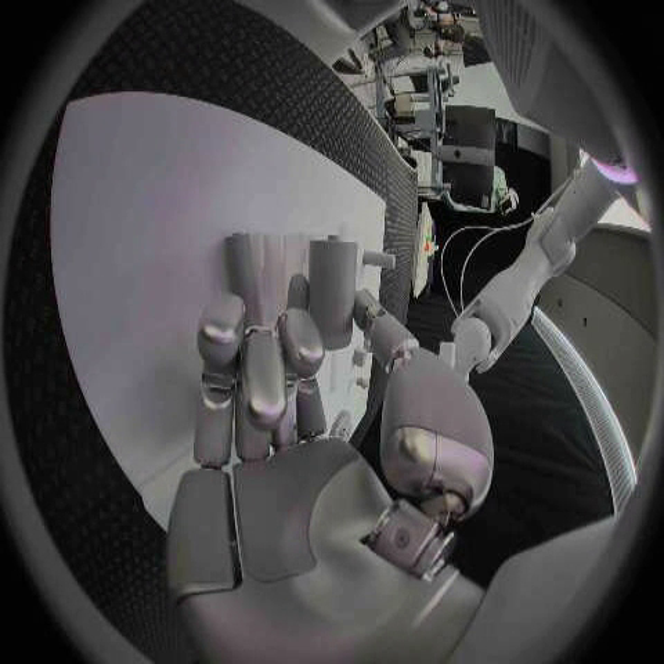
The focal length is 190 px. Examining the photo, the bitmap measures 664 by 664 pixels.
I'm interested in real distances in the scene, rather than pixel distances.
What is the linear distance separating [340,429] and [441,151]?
1.265m

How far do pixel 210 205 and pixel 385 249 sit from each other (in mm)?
316

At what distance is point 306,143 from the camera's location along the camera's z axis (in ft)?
0.441

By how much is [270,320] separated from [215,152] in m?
0.096

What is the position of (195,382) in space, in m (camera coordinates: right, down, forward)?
(-0.084, 0.026, 0.098)

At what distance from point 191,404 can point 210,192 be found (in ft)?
0.344

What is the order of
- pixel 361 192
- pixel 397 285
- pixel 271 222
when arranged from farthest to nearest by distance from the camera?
pixel 397 285, pixel 361 192, pixel 271 222

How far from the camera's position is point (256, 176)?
0.340ft

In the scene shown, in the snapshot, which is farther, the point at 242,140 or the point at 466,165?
the point at 466,165

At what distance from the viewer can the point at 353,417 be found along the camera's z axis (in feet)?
1.185

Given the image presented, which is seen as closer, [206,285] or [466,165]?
[206,285]

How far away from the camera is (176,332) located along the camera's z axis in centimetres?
8.4

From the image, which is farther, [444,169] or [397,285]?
[444,169]

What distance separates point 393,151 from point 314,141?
27.2 centimetres

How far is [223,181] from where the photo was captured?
0.285ft

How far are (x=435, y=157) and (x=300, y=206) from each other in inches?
45.64

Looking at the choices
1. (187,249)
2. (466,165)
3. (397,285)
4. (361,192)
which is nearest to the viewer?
(187,249)

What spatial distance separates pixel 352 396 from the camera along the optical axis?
1.070 feet

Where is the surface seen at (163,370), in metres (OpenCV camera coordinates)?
(-0.093, 0.018, 0.079)

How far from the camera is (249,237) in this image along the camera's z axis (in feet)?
0.331

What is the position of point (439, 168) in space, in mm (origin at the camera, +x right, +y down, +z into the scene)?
(666, -775, 818)

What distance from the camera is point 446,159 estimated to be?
2.519 feet

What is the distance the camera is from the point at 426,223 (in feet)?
3.794
